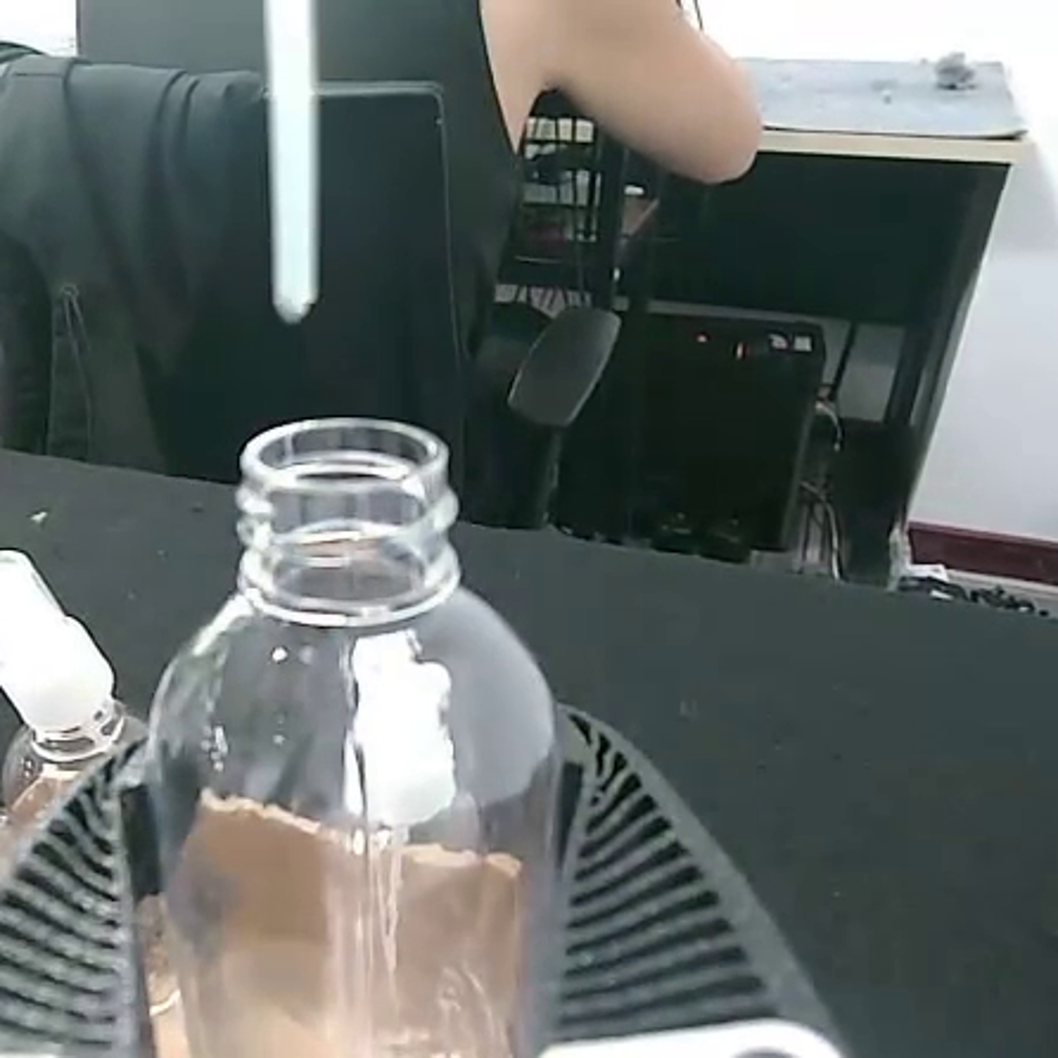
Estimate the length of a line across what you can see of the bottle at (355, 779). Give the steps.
Actual size: about 4.2 cm
Endpoints: (150, 779), (556, 779)
Apparent size = 556 - 150 = 406 px
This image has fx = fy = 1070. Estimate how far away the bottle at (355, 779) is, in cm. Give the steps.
Depth = focal length * actual size / apparent size = 1070 * 4.2 / 406 = 11.1 cm
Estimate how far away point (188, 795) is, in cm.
10.9
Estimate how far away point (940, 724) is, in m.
0.374
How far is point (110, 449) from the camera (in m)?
0.728
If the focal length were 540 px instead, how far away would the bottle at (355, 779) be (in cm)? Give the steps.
Depth = focal length * actual size / apparent size = 540 * 4.2 / 406 = 5.6 cm
